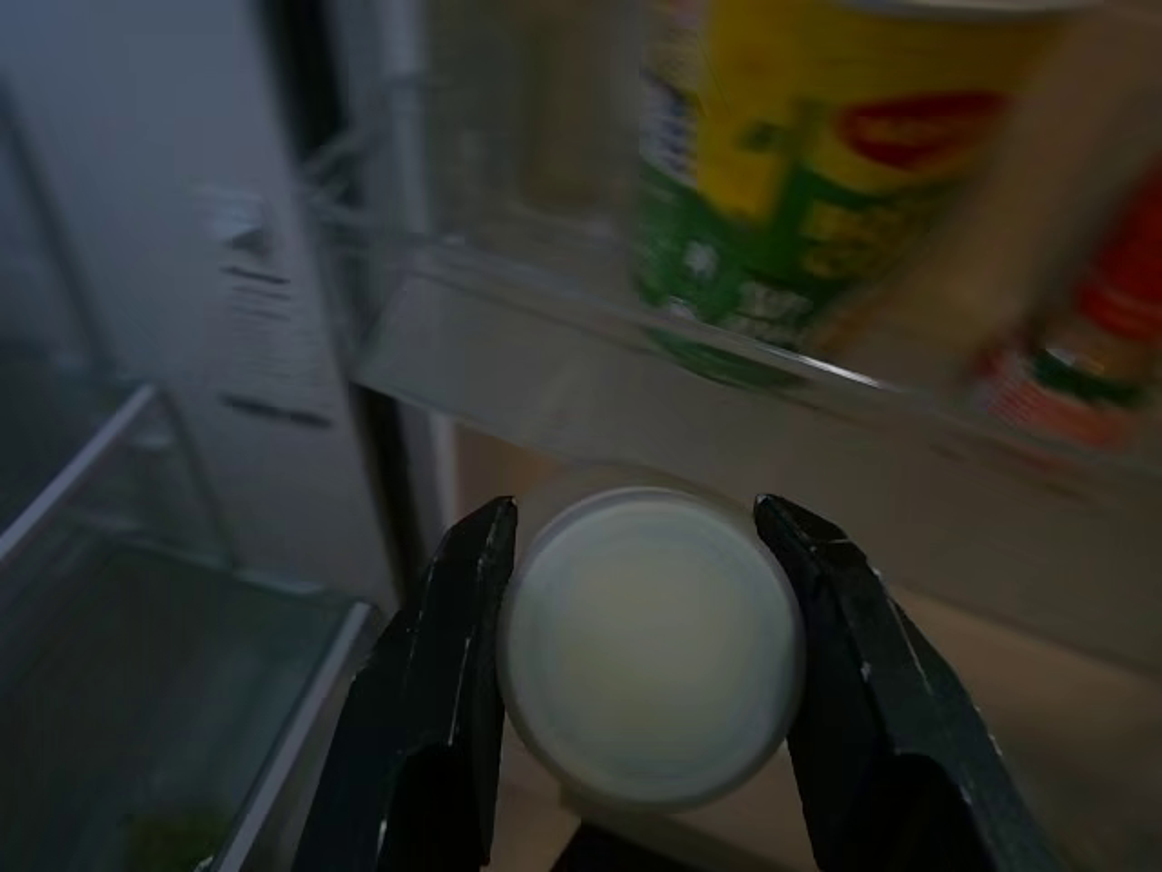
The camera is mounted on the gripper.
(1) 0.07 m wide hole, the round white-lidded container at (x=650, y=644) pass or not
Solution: Yes.
